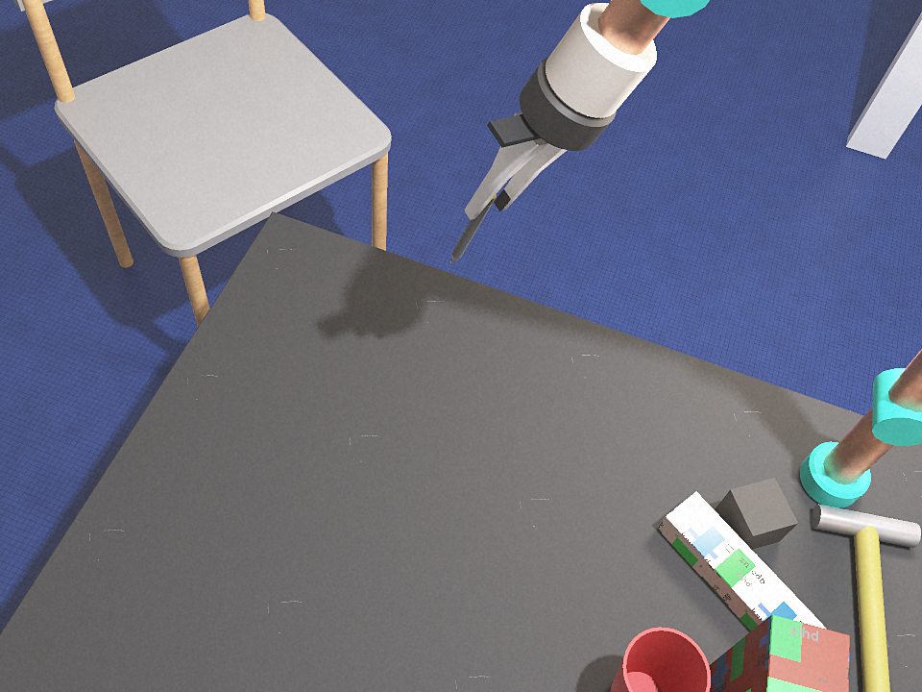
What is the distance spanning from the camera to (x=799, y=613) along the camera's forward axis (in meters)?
0.94

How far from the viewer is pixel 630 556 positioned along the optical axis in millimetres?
1000

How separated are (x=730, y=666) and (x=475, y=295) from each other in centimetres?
53.0

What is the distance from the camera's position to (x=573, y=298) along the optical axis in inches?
79.16

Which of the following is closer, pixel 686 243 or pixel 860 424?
pixel 860 424

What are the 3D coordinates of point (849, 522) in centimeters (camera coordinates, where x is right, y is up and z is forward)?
(42.5, -19.3, 101.5)

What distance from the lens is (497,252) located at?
6.765ft

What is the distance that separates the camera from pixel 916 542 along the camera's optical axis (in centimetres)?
101.4

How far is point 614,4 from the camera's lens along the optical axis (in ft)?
2.14

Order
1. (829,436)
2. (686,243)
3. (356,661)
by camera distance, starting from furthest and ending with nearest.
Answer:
(686,243) → (829,436) → (356,661)

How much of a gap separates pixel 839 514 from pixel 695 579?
0.585ft

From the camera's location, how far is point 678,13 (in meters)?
0.62

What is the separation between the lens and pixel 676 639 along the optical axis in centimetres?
85.7

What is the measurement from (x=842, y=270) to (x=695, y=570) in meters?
1.34

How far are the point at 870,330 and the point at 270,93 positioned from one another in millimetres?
1356

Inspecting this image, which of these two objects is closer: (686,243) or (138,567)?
(138,567)

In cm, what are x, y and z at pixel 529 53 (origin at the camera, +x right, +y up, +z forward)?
(17.9, 76.4, 242.7)
